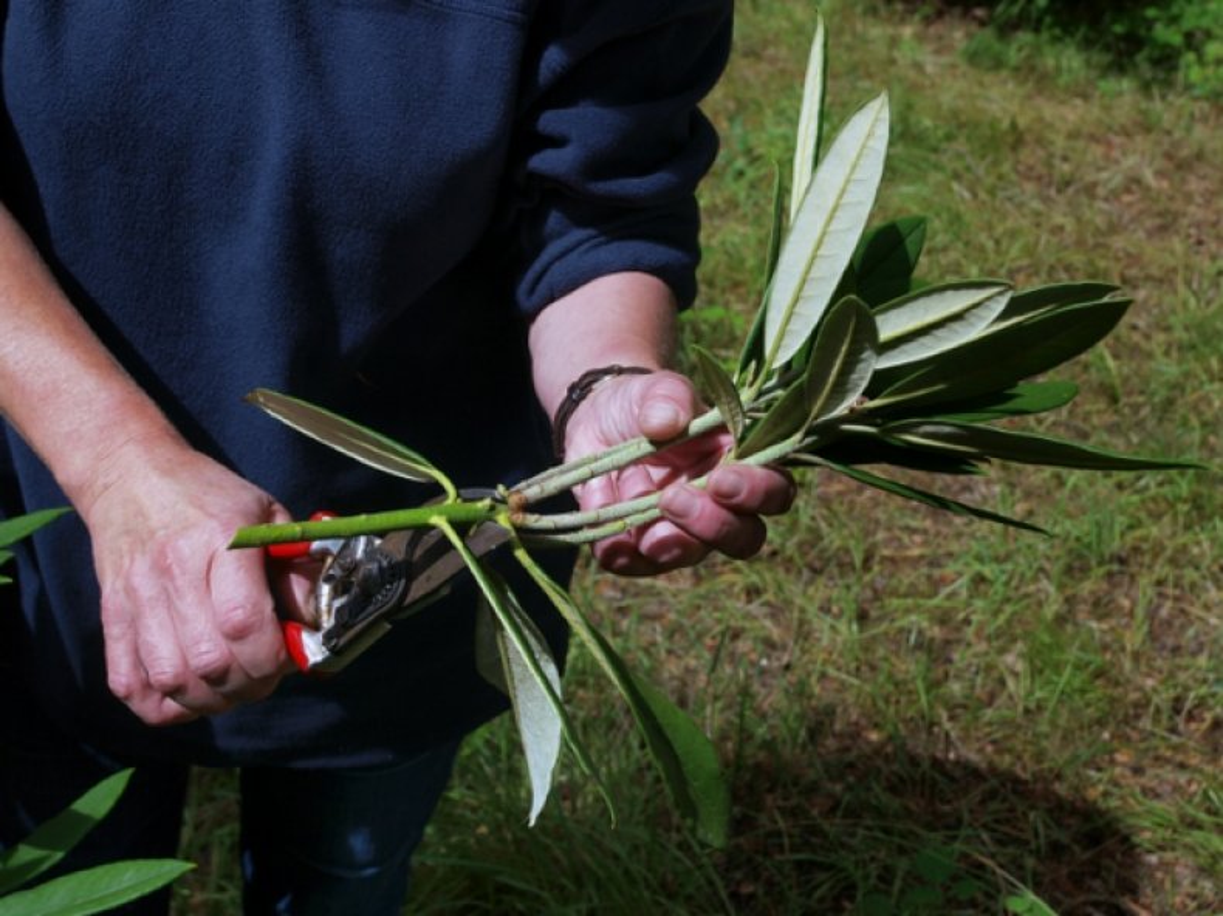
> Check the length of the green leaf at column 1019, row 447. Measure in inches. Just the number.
4.6
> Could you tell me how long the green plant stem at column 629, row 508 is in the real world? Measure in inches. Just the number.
4.7
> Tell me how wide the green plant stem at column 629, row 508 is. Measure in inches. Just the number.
0.4
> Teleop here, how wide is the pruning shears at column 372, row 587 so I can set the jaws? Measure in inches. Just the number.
2.0
